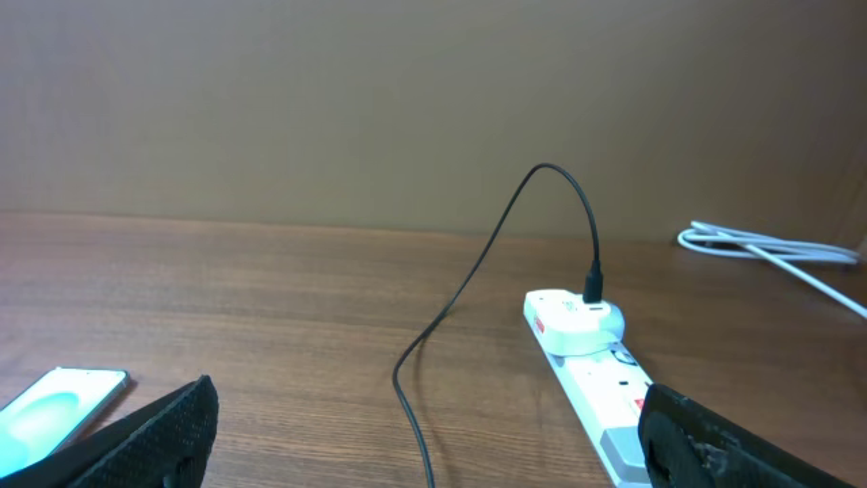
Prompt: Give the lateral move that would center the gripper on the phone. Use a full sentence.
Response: I need to move sideways to line up with the phone, and the move is 274 mm left.

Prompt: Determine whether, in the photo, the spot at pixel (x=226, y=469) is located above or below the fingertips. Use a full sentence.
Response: In the photo, the spot at pixel (x=226, y=469) is below the fingertips.

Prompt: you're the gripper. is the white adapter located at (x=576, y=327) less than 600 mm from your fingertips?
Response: Yep

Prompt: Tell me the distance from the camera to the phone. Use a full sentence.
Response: In this image, the depth of the phone is roughly 321 mm.

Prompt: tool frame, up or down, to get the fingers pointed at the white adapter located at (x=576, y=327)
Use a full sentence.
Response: To aim directly at the white adapter located at (x=576, y=327), the end effector must shift, in its own frame, down.

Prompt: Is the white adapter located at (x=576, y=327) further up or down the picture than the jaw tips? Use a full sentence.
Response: The white adapter located at (x=576, y=327) is further up in the picture.

